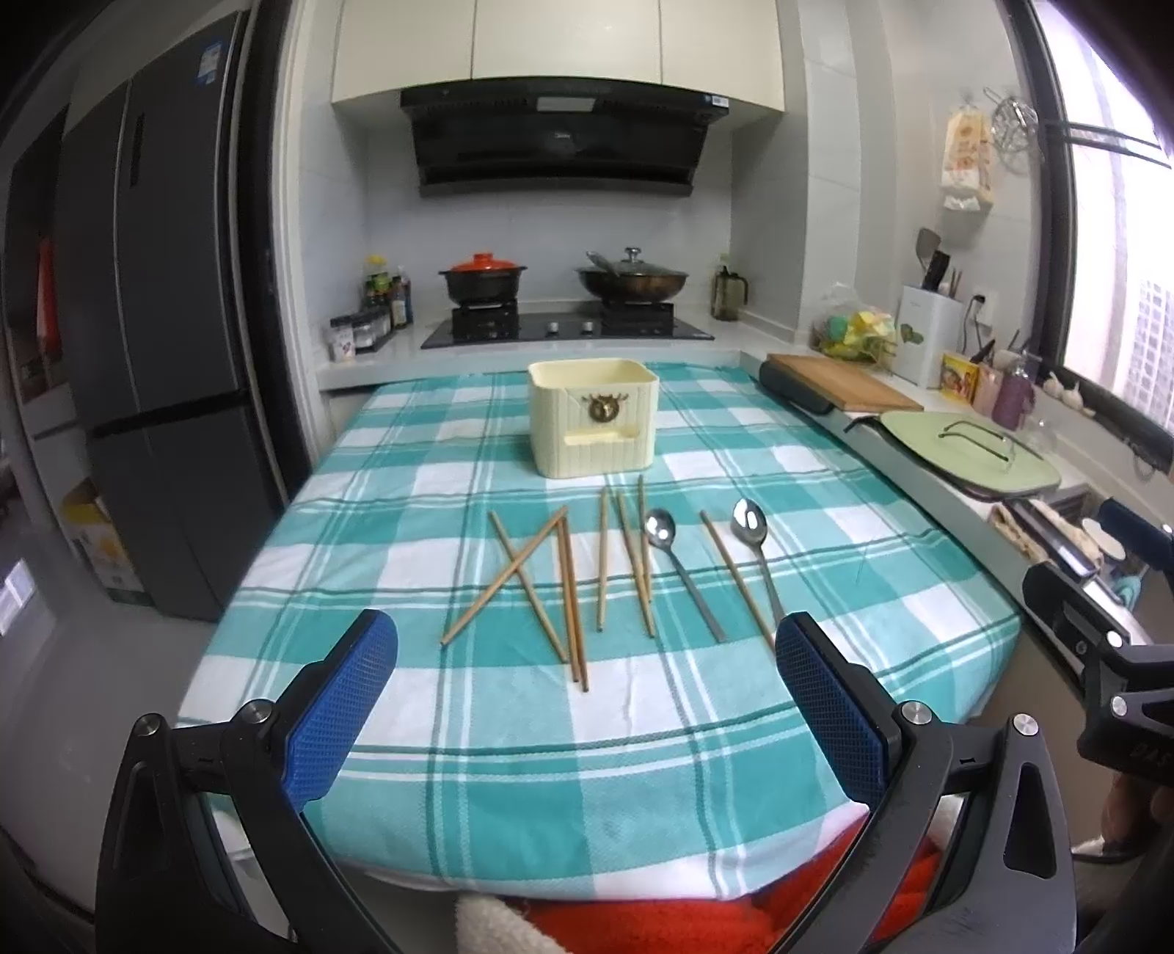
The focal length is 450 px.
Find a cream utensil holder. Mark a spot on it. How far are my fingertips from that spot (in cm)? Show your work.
Where the fingertips would meet: pixel (582, 604), depth ≈ 13.1 cm
Cream utensil holder: pixel (593, 409), depth ≈ 55.0 cm
Forward = object depth - fingertip depth = 55.0 - 13.1 = 41.9 cm
Right of the fingertips ≈ 1.3 cm
Down from the fingertips ≈ -12.9 cm
Total distance = sqrt(forward^2 + right^2 + down^2) = sqrt(41.9^2 + 1.3^2 + (-12.9)^2) = 43.9 cm
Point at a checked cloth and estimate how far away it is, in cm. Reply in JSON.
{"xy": [674, 780], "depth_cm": 24.4}
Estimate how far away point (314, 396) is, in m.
0.90
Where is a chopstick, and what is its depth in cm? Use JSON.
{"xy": [523, 555], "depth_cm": 44.1}
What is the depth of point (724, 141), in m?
1.22
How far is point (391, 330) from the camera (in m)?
1.22
